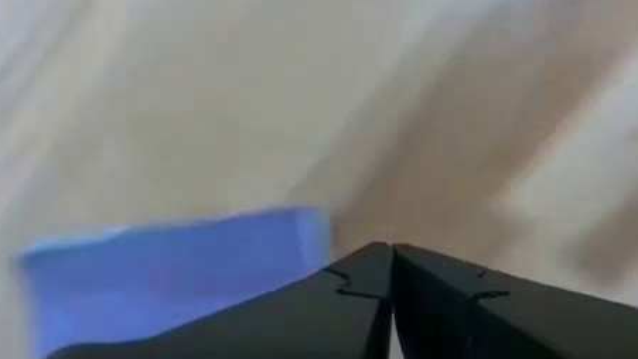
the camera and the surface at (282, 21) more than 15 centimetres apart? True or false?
False.
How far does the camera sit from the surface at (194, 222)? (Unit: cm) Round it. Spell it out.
Twelve centimetres.
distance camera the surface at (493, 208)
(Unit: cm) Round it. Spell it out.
Twelve centimetres.
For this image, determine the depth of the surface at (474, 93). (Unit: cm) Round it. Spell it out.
Eleven centimetres.
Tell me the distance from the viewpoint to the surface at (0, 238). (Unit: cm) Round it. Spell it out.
Thirteen centimetres.
